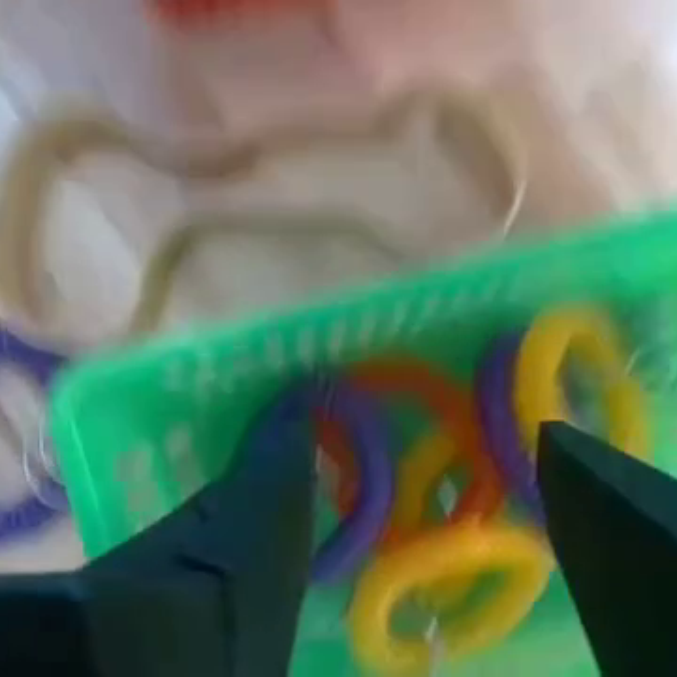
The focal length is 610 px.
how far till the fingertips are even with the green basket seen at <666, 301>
6.6 cm or so.
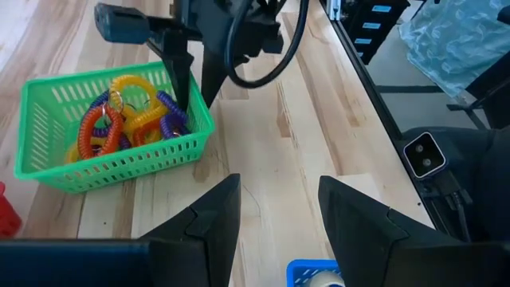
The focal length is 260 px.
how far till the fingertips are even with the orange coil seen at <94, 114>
14.1 cm or so.
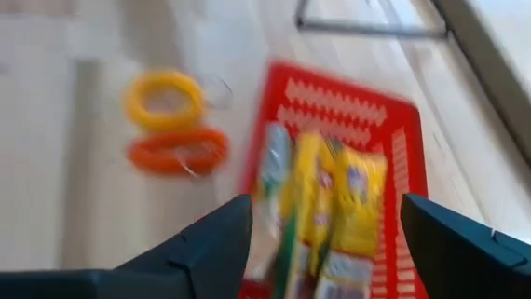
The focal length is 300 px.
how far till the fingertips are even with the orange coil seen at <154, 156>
8.8 cm or so.
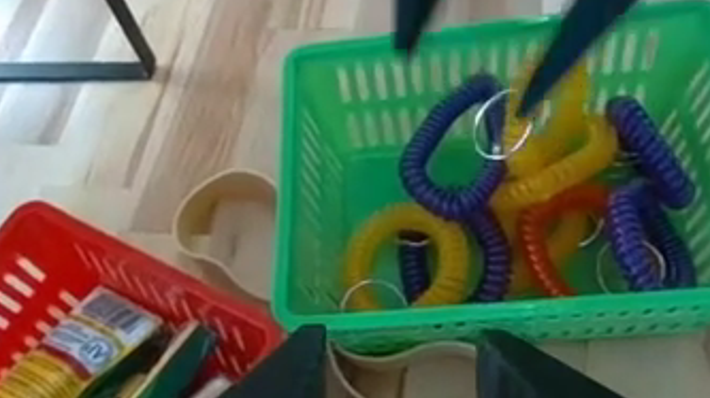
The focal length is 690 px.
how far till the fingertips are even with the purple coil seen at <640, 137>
14.1 cm or so.
